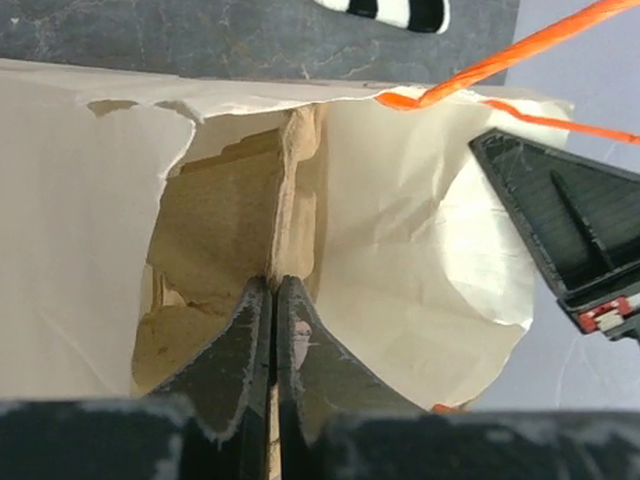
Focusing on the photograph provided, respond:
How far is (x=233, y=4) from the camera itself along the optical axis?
44.3 cm

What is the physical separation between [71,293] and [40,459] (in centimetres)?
12.9

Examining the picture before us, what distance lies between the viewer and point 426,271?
0.303 meters

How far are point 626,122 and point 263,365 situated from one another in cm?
78.8

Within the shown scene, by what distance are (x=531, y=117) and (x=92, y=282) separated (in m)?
0.213

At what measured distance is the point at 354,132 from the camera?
0.309 meters

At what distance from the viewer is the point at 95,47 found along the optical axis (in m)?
0.366

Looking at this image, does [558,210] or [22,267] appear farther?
[558,210]

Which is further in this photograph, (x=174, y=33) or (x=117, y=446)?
(x=174, y=33)

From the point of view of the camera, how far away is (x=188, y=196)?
181 millimetres

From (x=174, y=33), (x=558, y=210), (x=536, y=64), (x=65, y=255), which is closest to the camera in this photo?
(x=65, y=255)

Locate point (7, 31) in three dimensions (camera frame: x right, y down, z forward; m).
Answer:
(-0.177, -0.119, 0.324)

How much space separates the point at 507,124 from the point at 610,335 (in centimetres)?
10.3

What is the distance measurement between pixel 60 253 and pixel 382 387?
0.337 feet

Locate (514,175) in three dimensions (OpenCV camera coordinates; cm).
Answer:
(8.7, -2.9, 27.6)

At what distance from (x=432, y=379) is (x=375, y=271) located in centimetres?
6.6

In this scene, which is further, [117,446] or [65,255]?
[65,255]

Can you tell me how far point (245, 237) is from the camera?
165 mm

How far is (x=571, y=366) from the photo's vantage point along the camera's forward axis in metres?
0.790

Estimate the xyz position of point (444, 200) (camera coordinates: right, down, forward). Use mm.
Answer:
(61, -20, 298)

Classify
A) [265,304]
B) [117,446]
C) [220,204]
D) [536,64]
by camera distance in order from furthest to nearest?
[536,64]
[220,204]
[265,304]
[117,446]

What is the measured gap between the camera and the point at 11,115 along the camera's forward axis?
0.163 m

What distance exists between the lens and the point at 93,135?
0.459ft
